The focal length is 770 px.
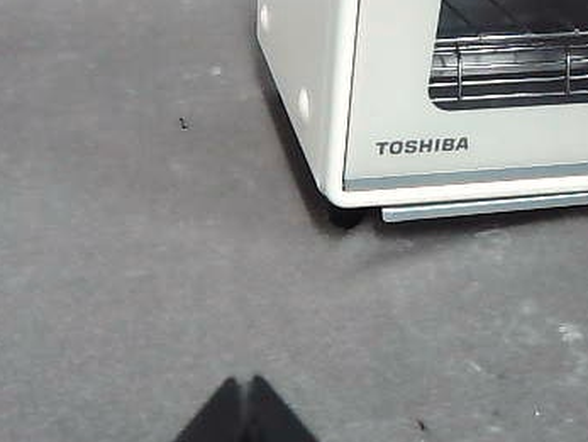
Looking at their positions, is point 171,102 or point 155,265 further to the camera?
point 171,102

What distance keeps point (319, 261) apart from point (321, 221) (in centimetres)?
3.3

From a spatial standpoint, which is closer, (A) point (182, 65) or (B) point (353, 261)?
(B) point (353, 261)

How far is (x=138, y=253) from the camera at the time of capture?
35.8 cm

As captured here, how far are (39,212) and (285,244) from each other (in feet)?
0.417

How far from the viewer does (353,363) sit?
0.304m

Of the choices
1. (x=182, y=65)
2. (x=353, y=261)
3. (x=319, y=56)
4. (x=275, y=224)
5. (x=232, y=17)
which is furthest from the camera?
(x=232, y=17)

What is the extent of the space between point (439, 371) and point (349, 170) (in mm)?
95

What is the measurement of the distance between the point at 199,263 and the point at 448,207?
0.387 ft

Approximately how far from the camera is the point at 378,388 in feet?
0.962

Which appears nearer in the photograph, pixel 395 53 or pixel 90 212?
pixel 395 53

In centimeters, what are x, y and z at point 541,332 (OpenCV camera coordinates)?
(10.1, 4.6, 32.4)

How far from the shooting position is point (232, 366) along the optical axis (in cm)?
29.9

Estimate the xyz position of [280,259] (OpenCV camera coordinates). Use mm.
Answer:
(-6, 18, 357)

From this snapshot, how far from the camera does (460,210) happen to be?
36.5cm

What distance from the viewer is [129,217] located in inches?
15.06

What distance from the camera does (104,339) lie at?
30.9 centimetres

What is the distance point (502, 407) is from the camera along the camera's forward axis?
0.289 metres

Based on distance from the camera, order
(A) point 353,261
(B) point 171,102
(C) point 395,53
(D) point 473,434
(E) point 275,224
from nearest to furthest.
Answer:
(D) point 473,434 → (C) point 395,53 → (A) point 353,261 → (E) point 275,224 → (B) point 171,102

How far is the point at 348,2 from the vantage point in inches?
11.64

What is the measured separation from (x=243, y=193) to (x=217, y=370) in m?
0.130

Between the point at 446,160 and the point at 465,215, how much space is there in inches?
2.17

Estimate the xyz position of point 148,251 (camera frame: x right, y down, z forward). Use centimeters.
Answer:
(-6.9, 1.4, 36.0)
